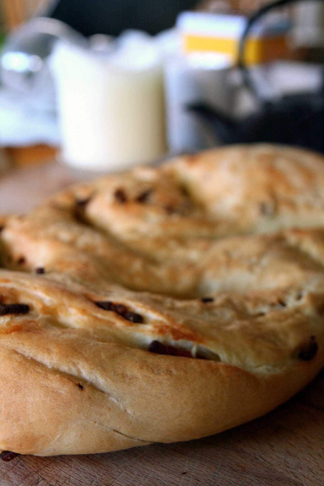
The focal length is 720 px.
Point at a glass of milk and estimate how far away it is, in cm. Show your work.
Pixel: (110, 103)
Edges: (106, 51), (114, 168)
Apparent span = √((114 − 106)² + (168 − 51)²) = 117 px
Actual span ≈ 10.5 cm
Distance = focal length × actual span / apparent span = 720 × 10.5 / 117 = 64.6 cm
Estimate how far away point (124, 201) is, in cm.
49.7
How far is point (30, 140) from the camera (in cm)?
80.0
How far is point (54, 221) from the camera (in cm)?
47.5
